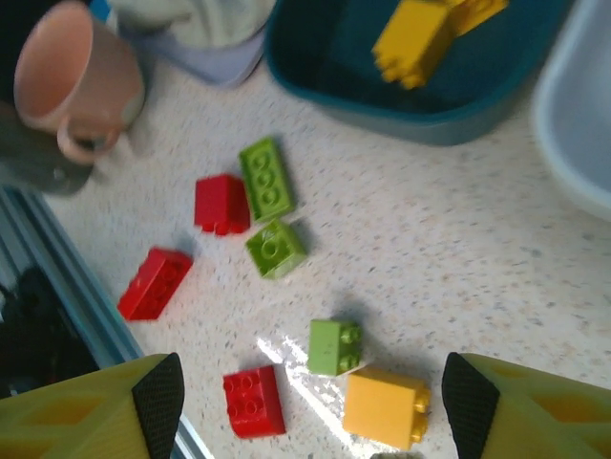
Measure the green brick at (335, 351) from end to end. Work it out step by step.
Physical size ≈ 3.2 cm
Edges: (335, 319), (335, 376)
Size in the image = 376 − 319 = 57 px
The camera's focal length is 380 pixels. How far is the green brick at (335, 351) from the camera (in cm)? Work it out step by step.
Depth = focal length × physical size ÷ size in the image = 380 × 3.2 ÷ 57 = 21.3 cm
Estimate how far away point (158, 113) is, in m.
0.38
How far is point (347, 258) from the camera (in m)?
0.26
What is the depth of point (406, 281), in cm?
24.1
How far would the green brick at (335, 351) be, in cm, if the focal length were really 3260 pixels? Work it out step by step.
Depth = focal length × physical size ÷ size in the image = 3260 × 3.2 ÷ 57 = 183.0 cm
